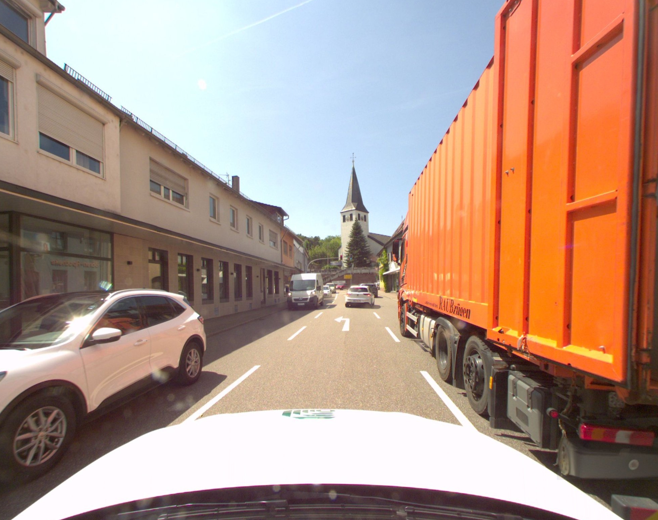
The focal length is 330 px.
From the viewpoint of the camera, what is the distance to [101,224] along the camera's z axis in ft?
27.4

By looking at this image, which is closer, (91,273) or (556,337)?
(556,337)

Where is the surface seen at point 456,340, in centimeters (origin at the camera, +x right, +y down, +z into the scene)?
(177, 114, 467)

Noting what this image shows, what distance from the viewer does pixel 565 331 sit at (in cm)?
212

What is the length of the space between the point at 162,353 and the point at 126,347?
2.43 ft

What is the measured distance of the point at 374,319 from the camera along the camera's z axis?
47.0 feet

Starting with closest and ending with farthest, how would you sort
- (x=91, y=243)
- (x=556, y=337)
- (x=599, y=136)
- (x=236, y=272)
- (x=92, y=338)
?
(x=599, y=136)
(x=556, y=337)
(x=92, y=338)
(x=91, y=243)
(x=236, y=272)

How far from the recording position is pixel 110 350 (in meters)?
3.43

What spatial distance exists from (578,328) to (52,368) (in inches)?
161

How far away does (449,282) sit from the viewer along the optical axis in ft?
16.4

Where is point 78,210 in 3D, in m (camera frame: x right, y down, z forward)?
(-5.54, -1.08, 6.88)

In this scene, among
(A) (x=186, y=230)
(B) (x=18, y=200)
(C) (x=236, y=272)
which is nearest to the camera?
(B) (x=18, y=200)

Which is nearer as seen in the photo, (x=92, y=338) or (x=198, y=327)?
(x=92, y=338)

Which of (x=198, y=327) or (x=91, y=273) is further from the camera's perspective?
(x=91, y=273)

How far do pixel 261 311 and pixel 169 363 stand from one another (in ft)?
48.4

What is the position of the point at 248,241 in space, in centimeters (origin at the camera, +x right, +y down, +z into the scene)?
(-531, -115, 2092)

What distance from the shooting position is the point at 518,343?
2.46m

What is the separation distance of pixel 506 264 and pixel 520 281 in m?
0.23

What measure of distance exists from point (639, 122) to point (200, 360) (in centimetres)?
586

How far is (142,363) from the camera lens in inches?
156

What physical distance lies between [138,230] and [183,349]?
20.4 feet

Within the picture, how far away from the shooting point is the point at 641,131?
179 cm

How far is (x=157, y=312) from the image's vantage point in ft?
15.0
